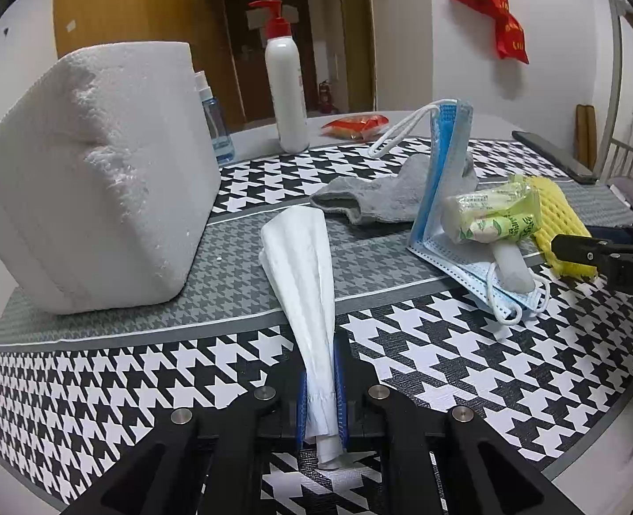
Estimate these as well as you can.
Report the depth value at point 527,295. Use inches. Use a full sentence. The estimated depth of point 527,295 from the camera is 4.8 inches.
Would you say the white foam block at 93,182 or point 468,149 is farther from the camera? Use a full sentence. When the white foam block at 93,182 and point 468,149 are compared by camera distance, the farther is point 468,149.
How far away from the viewer does the folded white tissue at 304,280 sit, in inches? Use a full sentence. The camera sees the folded white tissue at 304,280 at a depth of 4.8 inches.
How much further from the camera does point 456,278 appear to be than the houndstooth table mat at 450,359, in inches? Use a full sentence. In this image, point 456,278 is behind the houndstooth table mat at 450,359 by roughly 1.0 inches.
distance from camera to the grey sock at 375,195, in inches? Use a full sentence. The camera is separated from the grey sock at 375,195 by 8.2 inches.
What is the depth value of point 308,58, in inches? Use a full sentence. In this image, the depth of point 308,58 is roughly 115.2 inches.
Which one is more in the foreground, point 303,34 or point 327,301? Use a full sentence. Measured from the camera, the closer of point 303,34 and point 327,301 is point 327,301.
What depth does the camera see point 326,310 at, in inches? Use a full sentence. From the lens, point 326,310 is about 4.6 inches away.
